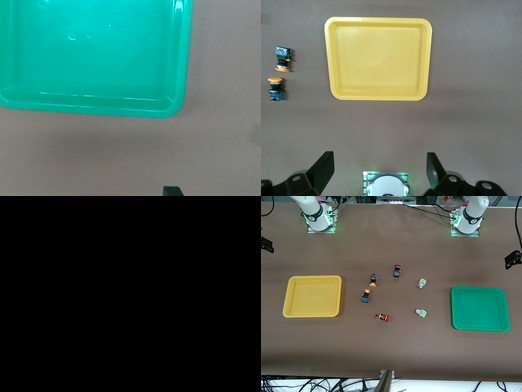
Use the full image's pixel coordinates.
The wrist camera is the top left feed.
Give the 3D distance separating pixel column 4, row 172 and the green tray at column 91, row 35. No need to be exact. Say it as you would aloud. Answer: thirty-one centimetres
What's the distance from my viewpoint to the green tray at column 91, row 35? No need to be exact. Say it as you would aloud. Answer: fifty-five centimetres
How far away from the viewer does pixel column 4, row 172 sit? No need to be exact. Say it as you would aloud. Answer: sixty centimetres
